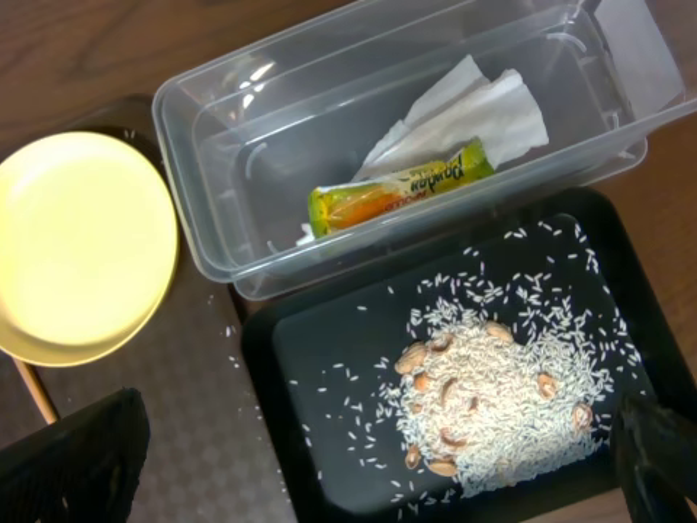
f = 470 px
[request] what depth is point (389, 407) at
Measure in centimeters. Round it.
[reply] 34
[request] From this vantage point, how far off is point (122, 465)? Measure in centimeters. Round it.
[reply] 9
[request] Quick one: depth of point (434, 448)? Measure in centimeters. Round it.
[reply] 33
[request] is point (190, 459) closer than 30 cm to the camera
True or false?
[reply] false
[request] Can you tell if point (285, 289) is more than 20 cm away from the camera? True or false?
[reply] true
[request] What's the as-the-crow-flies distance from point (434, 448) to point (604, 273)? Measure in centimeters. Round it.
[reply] 18
